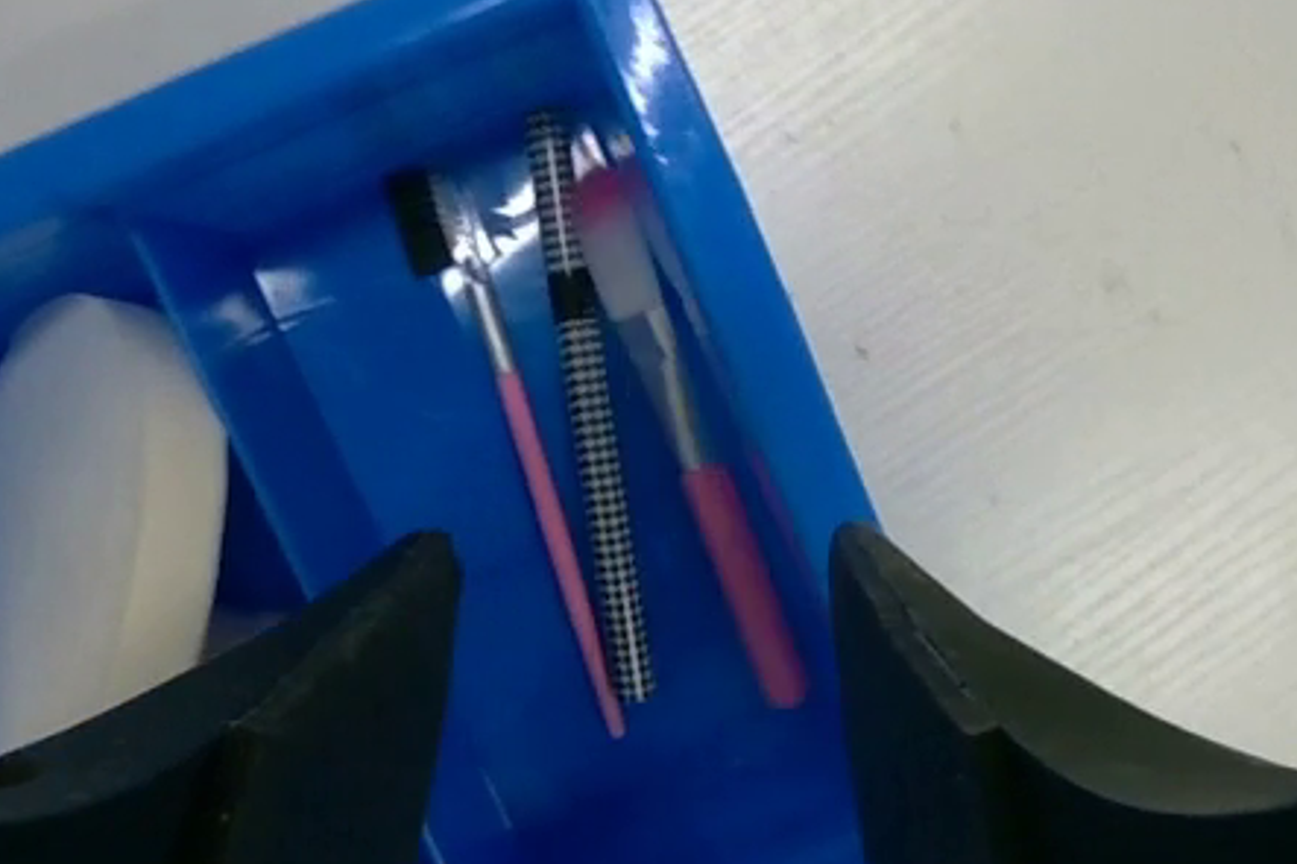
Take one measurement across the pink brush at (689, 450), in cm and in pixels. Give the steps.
Real size ≈ 12.5 cm
Endpoints: (587, 173), (784, 706)
Size in the image = √((784 − 587)² + (706 − 173)²) = 568 px
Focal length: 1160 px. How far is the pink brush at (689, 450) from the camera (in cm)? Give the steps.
Depth = focal length × real size / size in the image = 1160 × 12.5 / 568 = 25.5 cm
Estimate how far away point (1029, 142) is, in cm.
26.1
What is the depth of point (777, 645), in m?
0.255
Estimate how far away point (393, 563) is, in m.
0.128
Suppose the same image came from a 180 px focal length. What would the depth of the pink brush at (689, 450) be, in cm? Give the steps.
Depth = focal length × real size / size in the image = 180 × 12.5 / 568 = 4.0 cm
